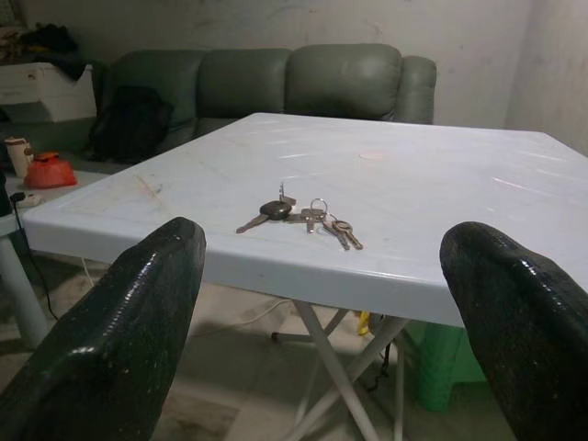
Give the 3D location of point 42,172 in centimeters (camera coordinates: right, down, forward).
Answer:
(-84.5, -13.7, 126.7)

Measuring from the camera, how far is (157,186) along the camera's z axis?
0.52 metres

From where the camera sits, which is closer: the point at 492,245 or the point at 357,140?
the point at 492,245

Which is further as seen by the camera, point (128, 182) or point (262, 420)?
point (262, 420)

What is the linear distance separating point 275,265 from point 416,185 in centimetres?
28.4

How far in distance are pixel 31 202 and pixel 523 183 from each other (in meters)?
1.27

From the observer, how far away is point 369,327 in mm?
1247

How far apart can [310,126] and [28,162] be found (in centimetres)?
113.5

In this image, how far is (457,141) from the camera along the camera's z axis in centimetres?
80.9

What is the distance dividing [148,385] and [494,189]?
1.776ft

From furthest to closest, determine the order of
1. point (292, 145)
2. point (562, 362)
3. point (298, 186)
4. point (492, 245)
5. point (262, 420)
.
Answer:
point (262, 420) → point (292, 145) → point (298, 186) → point (492, 245) → point (562, 362)

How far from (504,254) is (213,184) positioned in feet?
1.57

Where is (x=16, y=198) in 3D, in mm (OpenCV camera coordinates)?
(-822, -40, 1113)

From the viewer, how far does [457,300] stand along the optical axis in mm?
96

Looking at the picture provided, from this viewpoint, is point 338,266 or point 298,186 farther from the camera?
point 298,186

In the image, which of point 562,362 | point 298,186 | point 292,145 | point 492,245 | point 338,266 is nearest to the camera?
point 562,362

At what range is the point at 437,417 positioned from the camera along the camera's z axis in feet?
3.07

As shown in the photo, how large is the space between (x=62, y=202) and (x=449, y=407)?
3.315ft

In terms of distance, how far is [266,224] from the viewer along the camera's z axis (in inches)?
15.88

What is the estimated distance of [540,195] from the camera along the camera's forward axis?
0.49m

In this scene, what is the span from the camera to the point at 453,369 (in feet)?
3.01

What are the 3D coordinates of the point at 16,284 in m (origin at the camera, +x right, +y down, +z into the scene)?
(-0.800, 0.211, 1.086)

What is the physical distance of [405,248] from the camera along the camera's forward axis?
0.35 meters
